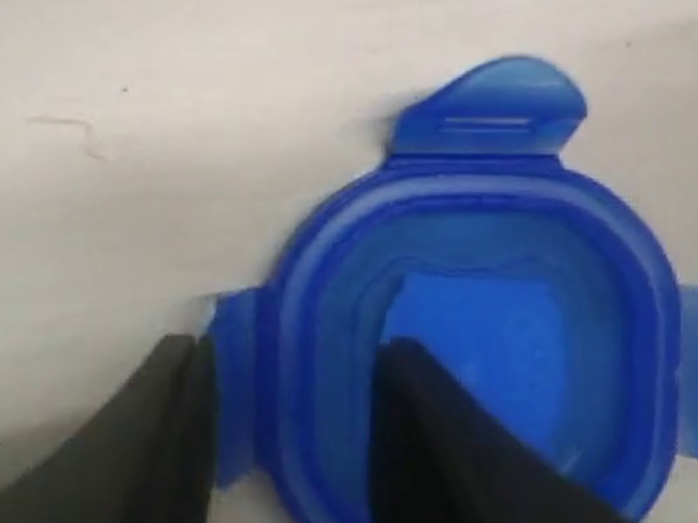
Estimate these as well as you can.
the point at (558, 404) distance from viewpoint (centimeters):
16.8
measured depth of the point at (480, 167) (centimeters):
16.1
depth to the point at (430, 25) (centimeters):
16.1
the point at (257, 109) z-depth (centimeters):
15.6
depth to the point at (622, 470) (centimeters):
16.9
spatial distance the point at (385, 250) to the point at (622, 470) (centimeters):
6.2
